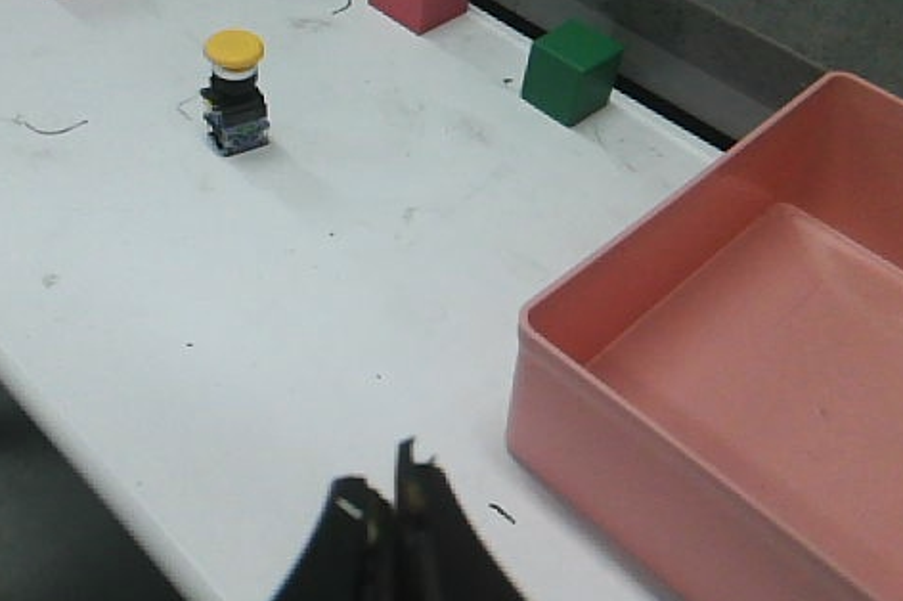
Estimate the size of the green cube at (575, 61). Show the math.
Actual span ≈ 6.5 cm
Endpoints: (549, 114), (591, 30)
Apparent span = √((591 - 549)² + (114 - 30)²) = 94 px
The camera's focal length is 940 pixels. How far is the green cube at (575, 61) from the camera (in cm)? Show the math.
Depth = focal length × actual span / apparent span = 940 × 6.5 / 94 = 65.0 cm
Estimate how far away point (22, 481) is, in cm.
126.8
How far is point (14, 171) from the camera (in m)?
0.608
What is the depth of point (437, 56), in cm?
73.2
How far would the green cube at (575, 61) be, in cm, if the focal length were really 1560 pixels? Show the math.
Depth = focal length × actual span / apparent span = 1560 × 6.5 / 94 = 107.9 cm
